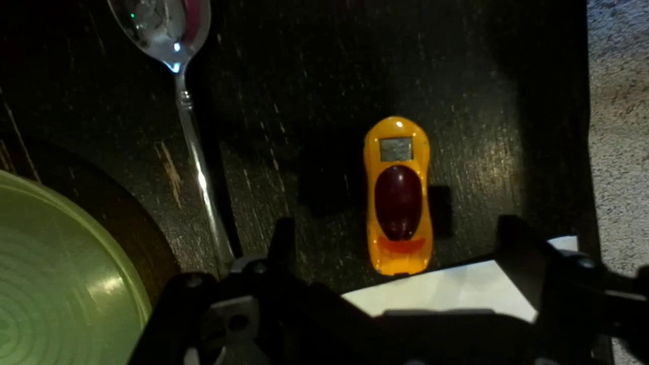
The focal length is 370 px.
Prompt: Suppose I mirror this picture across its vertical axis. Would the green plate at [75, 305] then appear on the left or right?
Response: Right

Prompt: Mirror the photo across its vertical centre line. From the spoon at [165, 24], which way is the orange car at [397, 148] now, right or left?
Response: Left

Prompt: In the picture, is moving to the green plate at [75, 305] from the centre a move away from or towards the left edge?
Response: Towards

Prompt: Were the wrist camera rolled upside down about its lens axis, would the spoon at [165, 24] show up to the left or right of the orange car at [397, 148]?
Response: Right

